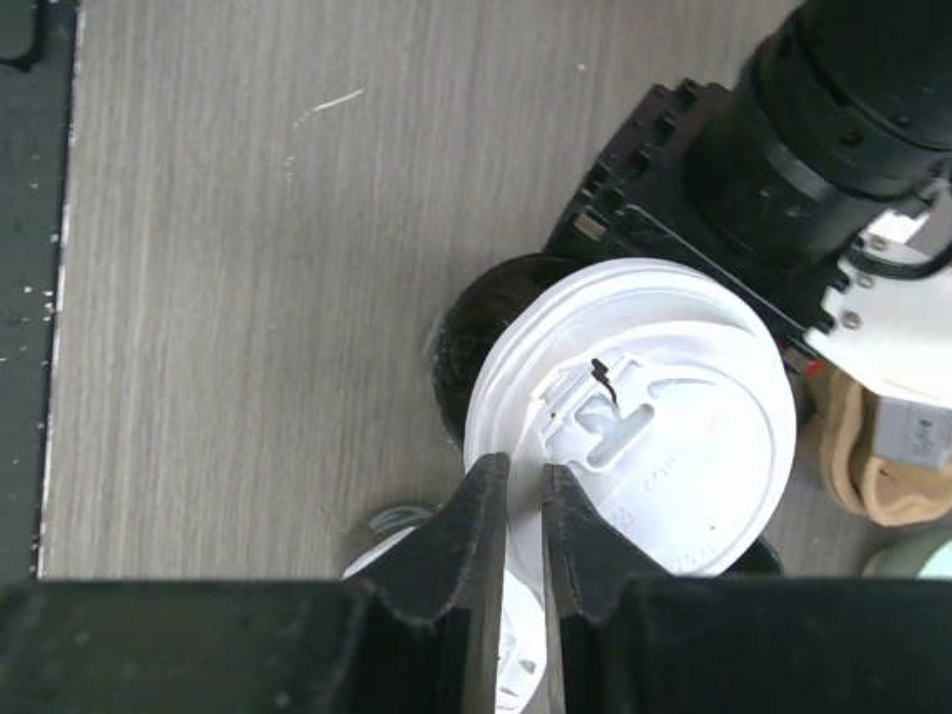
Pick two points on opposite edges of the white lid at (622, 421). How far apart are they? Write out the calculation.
True span ~ 8.1 cm
Opposite edges: (466, 439), (791, 402)
Apparent span = sqrt((791 - 466)**2 + (439 - 402)**2) = 327 px
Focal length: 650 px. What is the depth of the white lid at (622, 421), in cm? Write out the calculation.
Depth = focal length * true span / apparent span = 650 * 8.1 / 327 = 16.1 cm
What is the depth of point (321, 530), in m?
0.318
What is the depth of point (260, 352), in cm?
29.7
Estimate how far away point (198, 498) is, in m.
0.295
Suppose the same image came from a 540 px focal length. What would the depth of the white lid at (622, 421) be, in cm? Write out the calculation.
Depth = focal length * true span / apparent span = 540 * 8.1 / 327 = 13.4 cm
